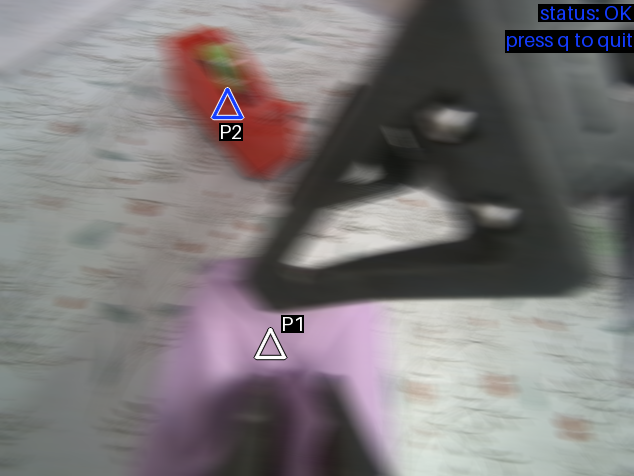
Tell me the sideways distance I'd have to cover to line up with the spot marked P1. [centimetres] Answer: 1.0 centimetres to the left
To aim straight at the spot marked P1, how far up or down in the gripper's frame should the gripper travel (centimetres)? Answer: 0.8 centimetres up
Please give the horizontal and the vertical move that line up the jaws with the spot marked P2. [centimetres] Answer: 6.7 centimetres to the left and 6.8 centimetres up
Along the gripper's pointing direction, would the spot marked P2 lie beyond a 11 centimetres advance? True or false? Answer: true
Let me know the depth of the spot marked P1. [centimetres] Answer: 10.2 centimetres
